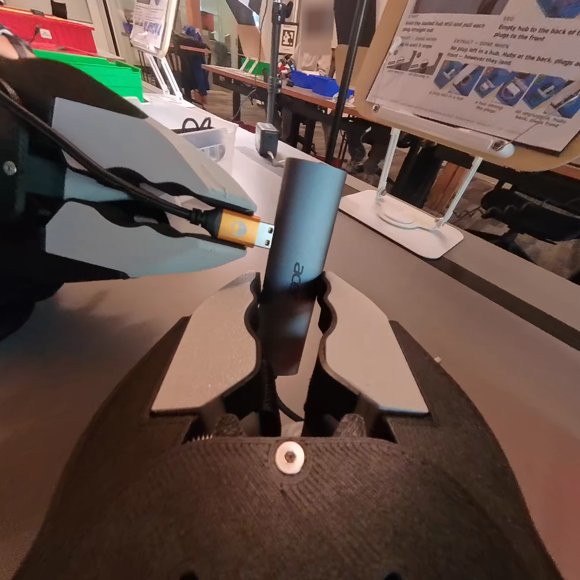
Tell me the distance from the viewpoint to the orange-shelled USB plug near <240, 229>. Write numbers in words.
eleven centimetres

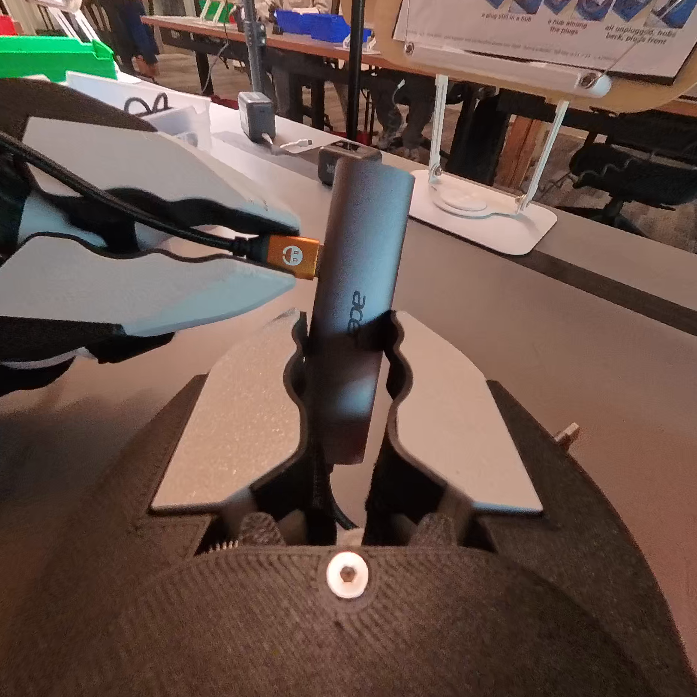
Tell me the distance from the viewpoint to the white stand near <493, 224>. Write numbers in words.
forty-three centimetres

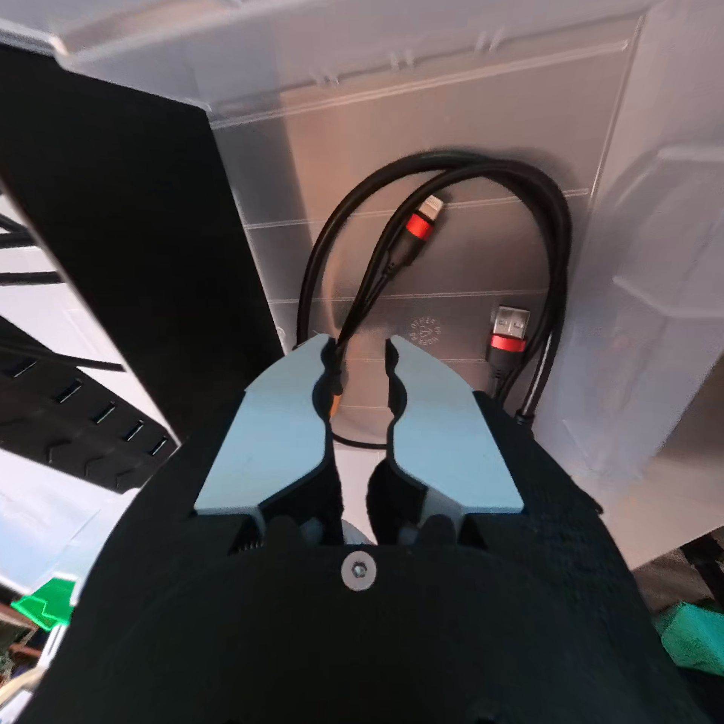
Tell me the distance from the viewpoint to the tall black block near <117, 235>. Write numbers in words.
eight centimetres

